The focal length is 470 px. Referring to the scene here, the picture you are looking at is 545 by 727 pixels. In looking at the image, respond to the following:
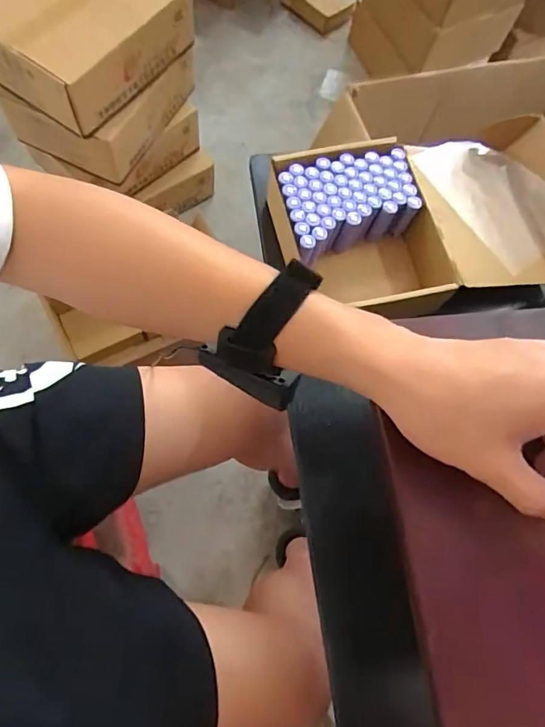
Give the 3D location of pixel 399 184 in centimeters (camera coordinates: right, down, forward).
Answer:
(11.7, -16.9, 45.5)

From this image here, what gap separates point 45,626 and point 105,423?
19.5cm

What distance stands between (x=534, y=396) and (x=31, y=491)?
0.422 metres

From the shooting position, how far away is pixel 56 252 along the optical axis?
0.277m

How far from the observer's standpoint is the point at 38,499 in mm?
432

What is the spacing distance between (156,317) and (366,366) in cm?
13.1

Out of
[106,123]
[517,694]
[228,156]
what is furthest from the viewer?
[228,156]

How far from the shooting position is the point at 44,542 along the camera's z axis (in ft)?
1.400

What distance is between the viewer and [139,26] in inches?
33.33

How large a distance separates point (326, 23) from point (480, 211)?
1.408 metres

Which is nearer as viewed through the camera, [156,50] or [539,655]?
[539,655]

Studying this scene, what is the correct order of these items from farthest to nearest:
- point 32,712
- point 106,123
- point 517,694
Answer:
1. point 106,123
2. point 32,712
3. point 517,694

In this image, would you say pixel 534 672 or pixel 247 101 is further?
pixel 247 101

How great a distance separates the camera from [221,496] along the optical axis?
1.029 metres

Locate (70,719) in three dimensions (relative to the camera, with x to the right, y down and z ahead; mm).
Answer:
(-182, 318, 399)

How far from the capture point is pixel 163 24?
876 millimetres

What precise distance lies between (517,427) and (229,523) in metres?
0.872

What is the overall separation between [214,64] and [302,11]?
1.234 ft

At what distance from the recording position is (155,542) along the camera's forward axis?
98.5 centimetres

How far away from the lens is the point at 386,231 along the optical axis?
484mm

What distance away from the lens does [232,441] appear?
0.528 meters

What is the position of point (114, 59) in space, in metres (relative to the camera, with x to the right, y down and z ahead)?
(-0.295, -0.560, 0.840)

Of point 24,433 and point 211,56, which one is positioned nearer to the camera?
point 24,433
